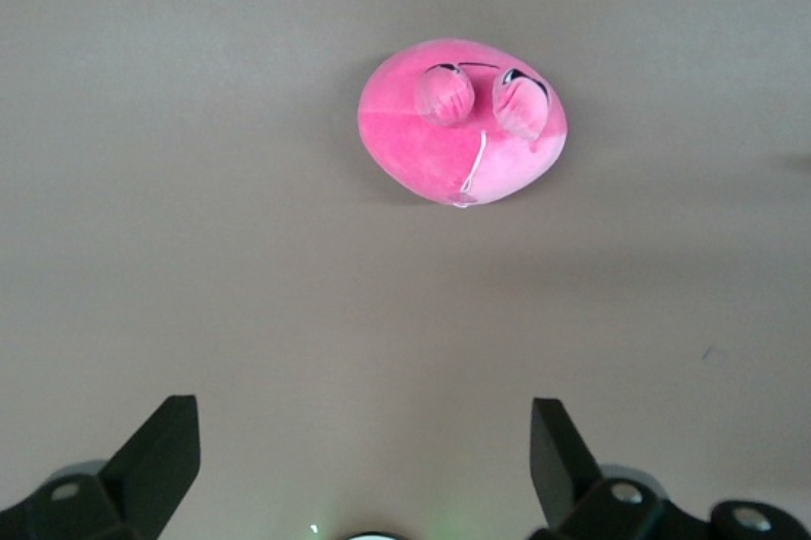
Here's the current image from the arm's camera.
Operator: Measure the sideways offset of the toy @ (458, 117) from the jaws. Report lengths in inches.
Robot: 2.2 inches to the right.
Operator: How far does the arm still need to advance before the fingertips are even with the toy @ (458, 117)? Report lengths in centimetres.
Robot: 28.0 centimetres.
